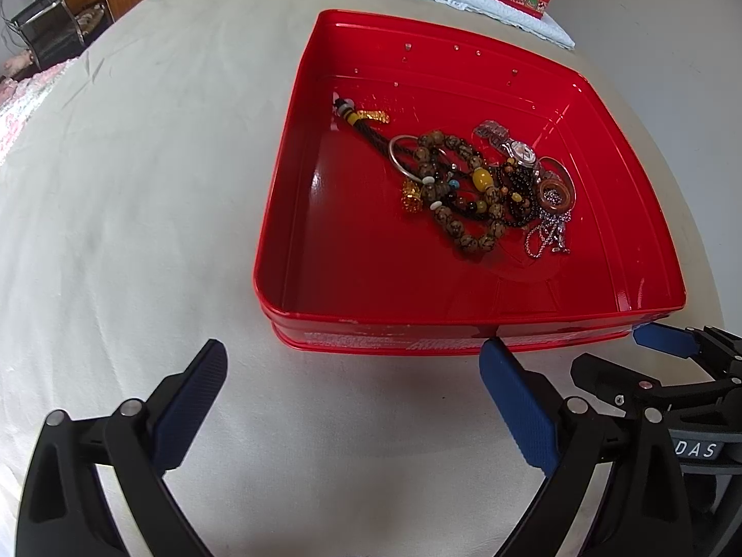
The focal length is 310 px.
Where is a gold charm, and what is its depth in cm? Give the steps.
Position in the image: (411, 192)
Opposite edges: (412, 181), (412, 213)
Span in the image = 213 - 181 = 32 px
Real span ≈ 2.0 cm
Depth = focal length · real span / span in the image = 310 · 2.0 / 32 = 19.4 cm
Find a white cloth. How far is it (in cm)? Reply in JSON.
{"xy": [113, 247], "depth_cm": 15.7}
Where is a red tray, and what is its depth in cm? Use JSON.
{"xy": [351, 272], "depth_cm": 16.9}
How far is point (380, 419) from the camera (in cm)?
13.7
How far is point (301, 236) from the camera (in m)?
0.175
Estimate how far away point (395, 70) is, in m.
0.237
